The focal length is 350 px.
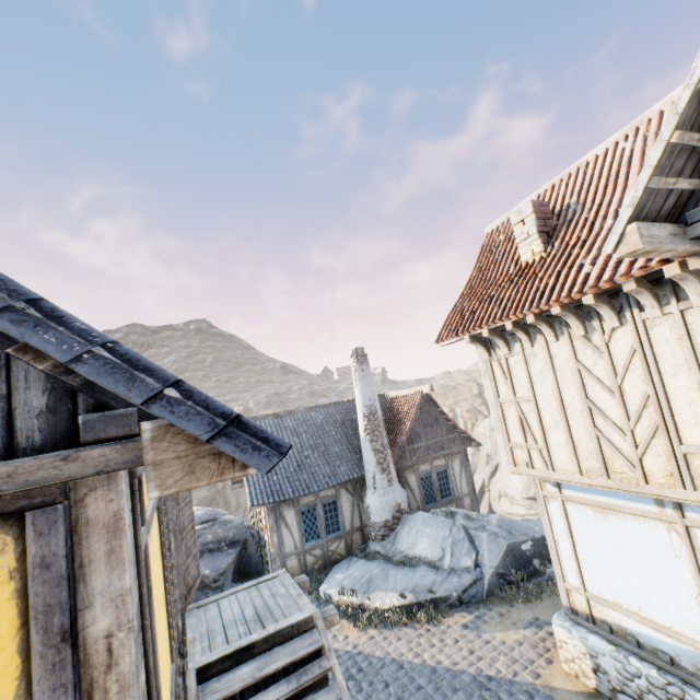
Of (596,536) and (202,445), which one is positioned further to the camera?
(596,536)

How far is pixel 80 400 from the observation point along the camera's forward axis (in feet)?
5.29

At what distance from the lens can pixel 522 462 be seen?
6941 millimetres

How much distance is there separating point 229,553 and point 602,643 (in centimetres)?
1151

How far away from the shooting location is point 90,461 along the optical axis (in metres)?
1.54

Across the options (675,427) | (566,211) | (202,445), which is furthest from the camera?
(566,211)

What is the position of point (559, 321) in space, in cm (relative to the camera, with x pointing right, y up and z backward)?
(356, 49, -595)

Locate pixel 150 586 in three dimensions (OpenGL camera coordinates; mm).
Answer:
(-1331, -1579, -2334)

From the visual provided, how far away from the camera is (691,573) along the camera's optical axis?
511cm

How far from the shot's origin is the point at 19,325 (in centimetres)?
104

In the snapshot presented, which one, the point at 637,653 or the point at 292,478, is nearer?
the point at 637,653

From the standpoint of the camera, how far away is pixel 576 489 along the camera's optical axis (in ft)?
21.7

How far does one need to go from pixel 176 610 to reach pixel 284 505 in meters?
8.40

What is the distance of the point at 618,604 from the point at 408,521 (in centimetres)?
732

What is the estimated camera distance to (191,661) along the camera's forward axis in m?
4.61

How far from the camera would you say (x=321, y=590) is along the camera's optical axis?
37.3 ft

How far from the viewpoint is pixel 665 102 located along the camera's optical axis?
232 inches

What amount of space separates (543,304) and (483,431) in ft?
142

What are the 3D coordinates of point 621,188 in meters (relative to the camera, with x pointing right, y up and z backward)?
(4.49, 2.67, -5.79)

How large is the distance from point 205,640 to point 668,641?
280 inches

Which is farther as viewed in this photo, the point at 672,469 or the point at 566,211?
the point at 566,211

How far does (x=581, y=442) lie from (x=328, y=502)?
395 inches

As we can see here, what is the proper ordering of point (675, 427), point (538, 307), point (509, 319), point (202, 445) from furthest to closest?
point (509, 319) > point (538, 307) > point (675, 427) > point (202, 445)
